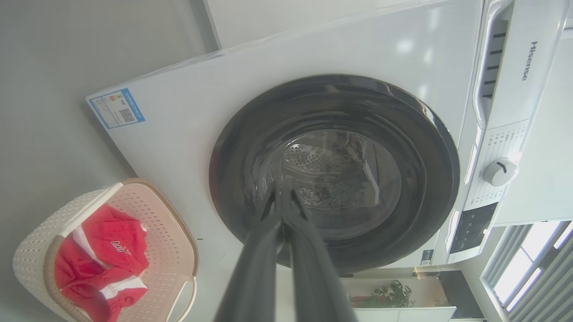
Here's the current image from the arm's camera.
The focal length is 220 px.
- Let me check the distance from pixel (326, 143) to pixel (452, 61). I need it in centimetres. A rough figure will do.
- Just about 23 cm.
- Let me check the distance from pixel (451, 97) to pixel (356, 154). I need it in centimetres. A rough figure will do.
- Just about 17 cm.
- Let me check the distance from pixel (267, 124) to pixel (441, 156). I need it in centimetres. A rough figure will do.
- Just about 29 cm.
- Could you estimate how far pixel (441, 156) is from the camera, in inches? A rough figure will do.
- 14 in.
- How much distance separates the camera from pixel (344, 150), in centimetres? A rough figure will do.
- The depth is 44 cm.
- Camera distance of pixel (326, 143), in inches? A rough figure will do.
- It's about 17 in away.
